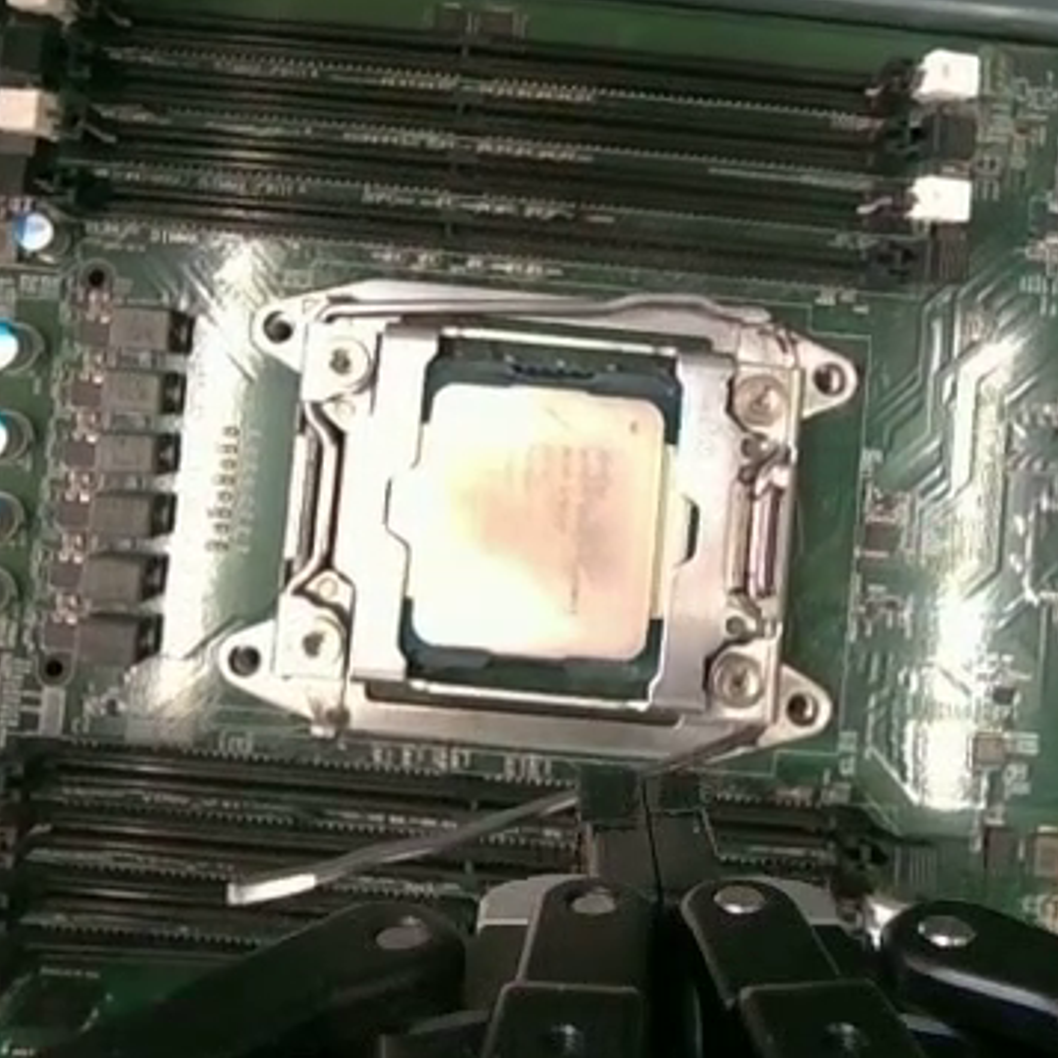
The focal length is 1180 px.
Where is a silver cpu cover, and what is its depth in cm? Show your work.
Location: (537, 552)
Edge pixels: (294, 500), (787, 537)
Size in the image = sqrt((787 - 294)^2 + (537 - 500)^2) = 494 px
Real size ≈ 8.2 cm
Distance = focal length * real size / size in the image = 1180 * 8.2 / 494 = 19.6 cm
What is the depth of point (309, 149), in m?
0.199
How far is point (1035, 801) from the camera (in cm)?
19.9
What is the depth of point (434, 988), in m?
0.101
